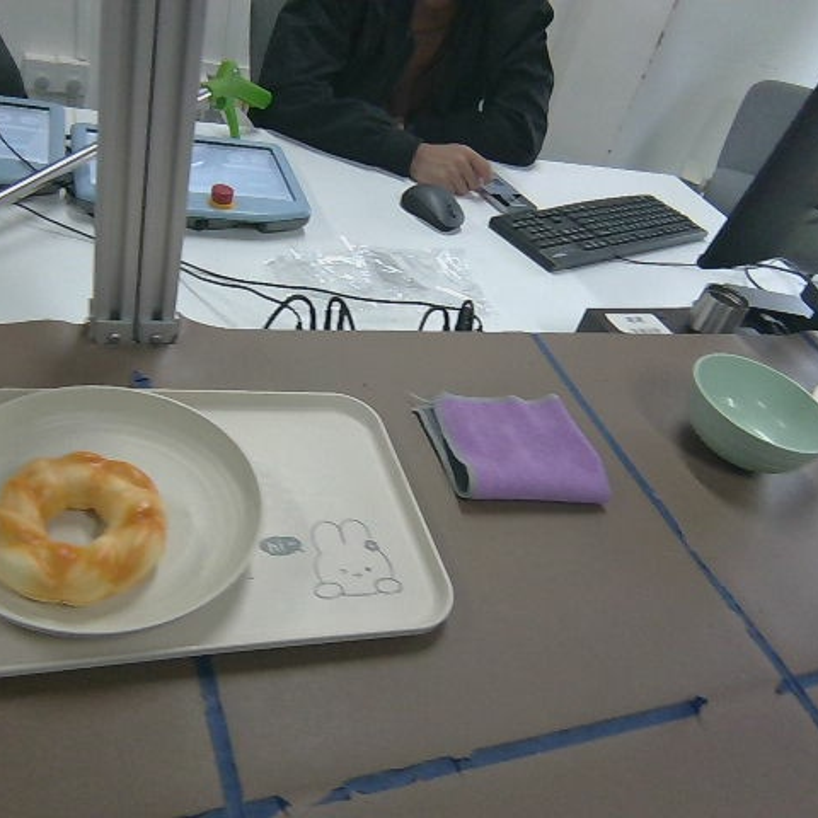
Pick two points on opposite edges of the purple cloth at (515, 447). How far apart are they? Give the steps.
Real size ~ 13.5 cm
Edges: (434, 444), (594, 450)
Apparent size = sqrt((594 - 434)**2 + (450 - 444)**2) = 160 px
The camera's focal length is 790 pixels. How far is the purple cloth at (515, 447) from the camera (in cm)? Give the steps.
Distance = focal length * real size / apparent size = 790 * 13.5 / 160 = 66.7 cm
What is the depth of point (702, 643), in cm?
55.4
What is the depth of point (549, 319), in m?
1.063
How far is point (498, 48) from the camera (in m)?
1.412
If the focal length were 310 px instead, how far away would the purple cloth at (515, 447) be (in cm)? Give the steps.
Distance = focal length * real size / apparent size = 310 * 13.5 / 160 = 26.2 cm
